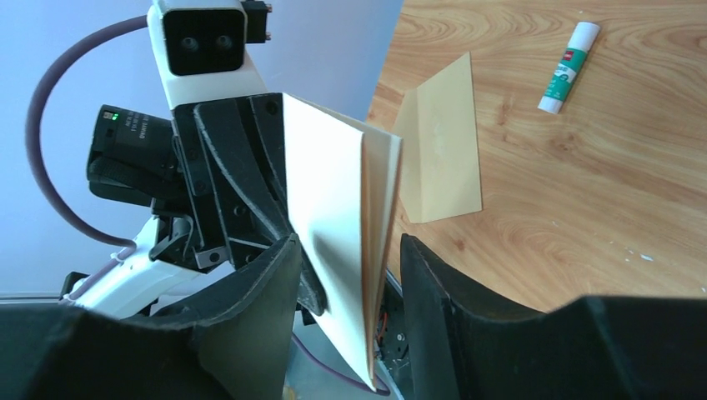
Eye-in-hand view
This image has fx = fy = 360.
In the left-right direction, how far is the glue stick at (585, 33) from the fingers? 22.5 centimetres to the right
Still short of the glue stick at (585, 33) after the jaws advance 10 centimetres straight ahead? Yes
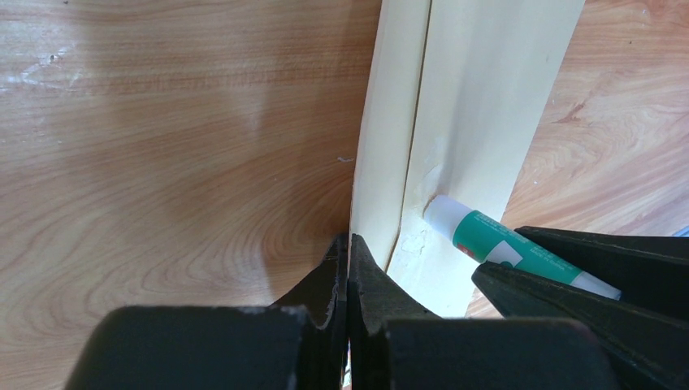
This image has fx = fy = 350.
In the left-right direction, how far is the small white cap at (446, 211) from the fingers? 4.5 centimetres to the right
Still short of the small white cap at (446, 211) after the jaws advance 4 centimetres straight ahead? No
